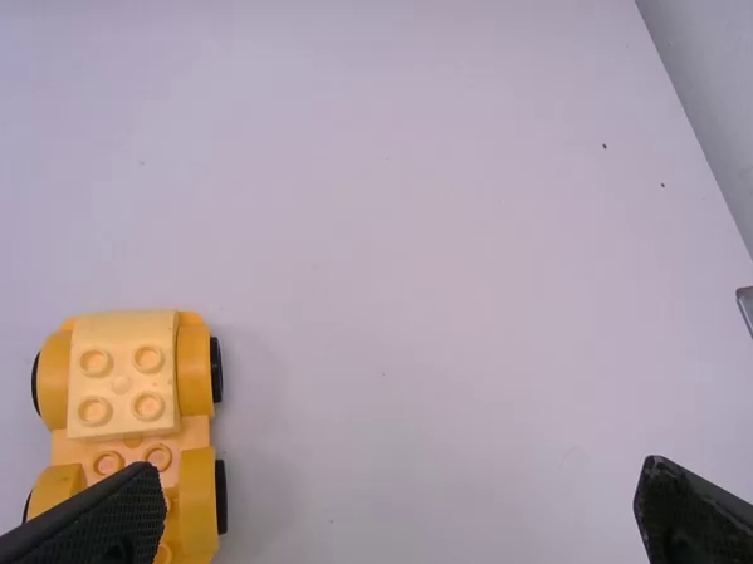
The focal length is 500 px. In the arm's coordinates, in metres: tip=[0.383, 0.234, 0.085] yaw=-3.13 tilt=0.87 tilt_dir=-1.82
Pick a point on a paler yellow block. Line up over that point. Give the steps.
Paler yellow block: pixel (126, 382)
Going straight down, the gripper lands at: (312, 494)
Error right in the picture ≈ -0.070 m
Error up in the picture ≈ 0.035 m
Picture right, in the arm's axes = (cos(yaw), sin(yaw)) = (cos(-3.13), sin(-3.13)) = (-1.000, -0.012)
Picture up, in the arm's axes = (-sin(yaw), cos(yaw)) = (0.012, -1.000)
Move = error right × picture right + error up × picture up = -0.070 × (-1.000, -0.012) + 0.035 × (0.012, -1.000) = (0.070, -0.034) m
Goal = tip + move = (0.383, 0.234) + (0.070, -0.034) = (0.453, 0.200) m
Distance to move = √(0.070² + (-0.034)²) = 0.078 m
Lined up before moving (within 0.02 m)? 0.078 ≥ 0.02, so no
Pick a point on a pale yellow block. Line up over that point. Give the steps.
Pale yellow block: pixel (121, 351)
Going straight down, the gripper lands at: (312, 494)
Error right in the picture ≈ -0.073 m
Error up in the picture ≈ 0.046 m
Picture right, in the arm's axes = (cos(yaw), sin(yaw)) = (cos(-3.13), sin(-3.13)) = (-1.000, -0.012)
Picture up, in the arm's axes = (-sin(yaw), cos(yaw)) = (0.012, -1.000)
Move = error right × picture right + error up × picture up = -0.073 × (-1.000, -0.012) + 0.046 × (0.012, -1.000) = (0.074, -0.045) m
Goal = tip + move = (0.383, 0.234) + (0.074, -0.045) = (0.457, 0.189) m
Distance to move = √(0.074² + (-0.045)²) = 0.087 m
Lined up before moving (within 0.02 m)? 0.087 ≥ 0.02, so no
